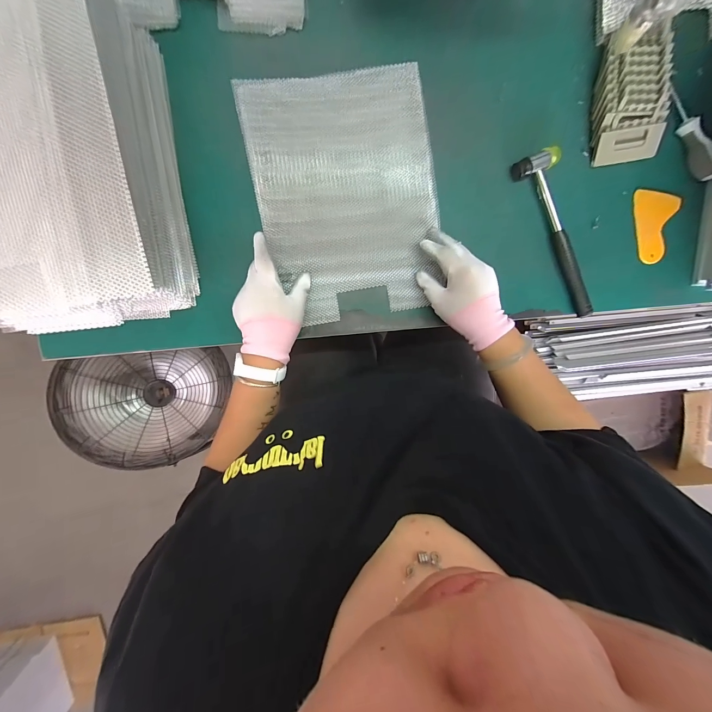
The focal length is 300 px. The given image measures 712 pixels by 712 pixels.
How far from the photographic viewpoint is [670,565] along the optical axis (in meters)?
0.178

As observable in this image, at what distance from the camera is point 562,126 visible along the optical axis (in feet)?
1.462

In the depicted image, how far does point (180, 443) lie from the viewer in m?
0.946

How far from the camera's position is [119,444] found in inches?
33.17

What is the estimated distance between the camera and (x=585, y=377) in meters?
0.641

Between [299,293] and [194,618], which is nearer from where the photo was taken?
[194,618]

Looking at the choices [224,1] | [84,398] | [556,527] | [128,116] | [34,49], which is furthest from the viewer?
[84,398]

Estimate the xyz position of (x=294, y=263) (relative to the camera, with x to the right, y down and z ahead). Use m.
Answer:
(-0.087, -0.132, 0.432)

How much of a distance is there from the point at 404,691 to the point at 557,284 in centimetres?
52.2

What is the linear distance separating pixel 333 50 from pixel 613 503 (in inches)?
24.77

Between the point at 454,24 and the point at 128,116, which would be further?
the point at 454,24

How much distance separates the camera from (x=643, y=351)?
765 millimetres

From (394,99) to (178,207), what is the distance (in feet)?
1.091

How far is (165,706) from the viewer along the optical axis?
15.6 centimetres

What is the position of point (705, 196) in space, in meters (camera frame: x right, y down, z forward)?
(0.515, -0.234, 0.446)

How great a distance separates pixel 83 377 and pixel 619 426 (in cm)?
155.0

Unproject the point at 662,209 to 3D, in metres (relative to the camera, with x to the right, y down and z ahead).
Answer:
(0.439, -0.211, 0.435)

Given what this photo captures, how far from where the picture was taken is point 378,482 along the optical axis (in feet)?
0.788

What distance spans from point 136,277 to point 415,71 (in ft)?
1.479

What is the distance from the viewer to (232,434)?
0.395 m

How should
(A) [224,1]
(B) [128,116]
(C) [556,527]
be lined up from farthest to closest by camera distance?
(A) [224,1]
(B) [128,116]
(C) [556,527]

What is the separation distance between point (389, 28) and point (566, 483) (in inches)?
23.36

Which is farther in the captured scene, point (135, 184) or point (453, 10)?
point (453, 10)
